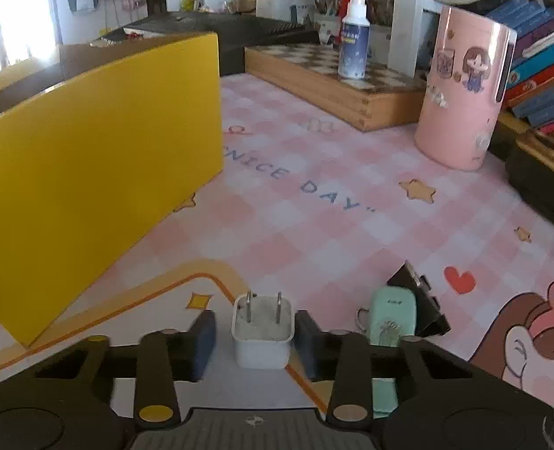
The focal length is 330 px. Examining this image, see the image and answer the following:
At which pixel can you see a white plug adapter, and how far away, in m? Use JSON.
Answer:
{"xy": [262, 334], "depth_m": 0.122}

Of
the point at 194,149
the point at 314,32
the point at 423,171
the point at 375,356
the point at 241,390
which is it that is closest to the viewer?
the point at 375,356

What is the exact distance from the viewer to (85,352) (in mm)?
74

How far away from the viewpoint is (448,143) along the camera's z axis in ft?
0.97

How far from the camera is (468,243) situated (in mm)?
224

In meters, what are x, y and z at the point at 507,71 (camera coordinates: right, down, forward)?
(0.224, -0.148, 0.234)

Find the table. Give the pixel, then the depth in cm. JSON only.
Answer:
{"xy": [309, 211], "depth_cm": 24.3}

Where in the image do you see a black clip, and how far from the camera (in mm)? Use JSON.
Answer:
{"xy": [419, 299], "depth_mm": 161}

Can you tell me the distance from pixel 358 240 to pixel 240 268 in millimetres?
83

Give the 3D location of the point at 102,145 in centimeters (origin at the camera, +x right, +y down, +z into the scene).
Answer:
(-9.3, -4.4, 15.7)

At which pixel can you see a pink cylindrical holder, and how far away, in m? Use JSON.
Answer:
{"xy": [464, 96], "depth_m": 0.261}

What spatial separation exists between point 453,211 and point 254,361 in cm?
21.0

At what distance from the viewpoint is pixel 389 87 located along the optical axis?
0.35 m

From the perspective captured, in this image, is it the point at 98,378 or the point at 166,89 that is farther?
the point at 166,89

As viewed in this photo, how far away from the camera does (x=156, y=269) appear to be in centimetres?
19.4

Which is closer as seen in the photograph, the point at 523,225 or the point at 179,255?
the point at 179,255

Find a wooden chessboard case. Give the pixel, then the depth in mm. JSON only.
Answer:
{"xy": [331, 78], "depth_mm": 363}

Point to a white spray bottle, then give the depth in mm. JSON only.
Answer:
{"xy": [353, 34], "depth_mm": 327}

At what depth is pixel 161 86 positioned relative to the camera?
0.593ft

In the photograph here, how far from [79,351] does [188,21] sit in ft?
3.26

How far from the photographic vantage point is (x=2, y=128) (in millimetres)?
100

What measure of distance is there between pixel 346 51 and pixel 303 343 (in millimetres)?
348

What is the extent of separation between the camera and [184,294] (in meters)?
0.18
